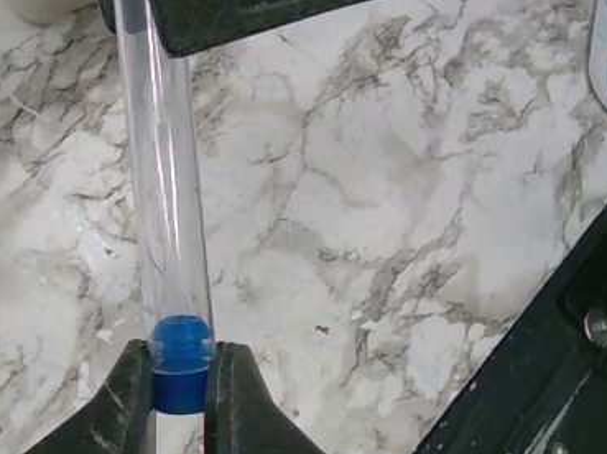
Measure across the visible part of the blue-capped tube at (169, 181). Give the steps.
Physical span: about 1.1 cm
Edges: (134, 185), (198, 178)
Span in pixels = sqrt((198 - 134)^2 + (185 - 178)^2) = 64 px
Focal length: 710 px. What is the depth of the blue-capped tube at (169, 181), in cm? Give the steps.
Distance = focal length * physical span / span in pixels = 710 * 1.1 / 64 = 12.2 cm
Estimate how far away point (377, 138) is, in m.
0.481
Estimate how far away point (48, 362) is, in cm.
36.7
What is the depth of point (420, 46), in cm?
51.7
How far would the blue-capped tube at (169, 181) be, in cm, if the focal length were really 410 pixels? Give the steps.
Distance = focal length * physical span / span in pixels = 410 * 1.1 / 64 = 7.0 cm
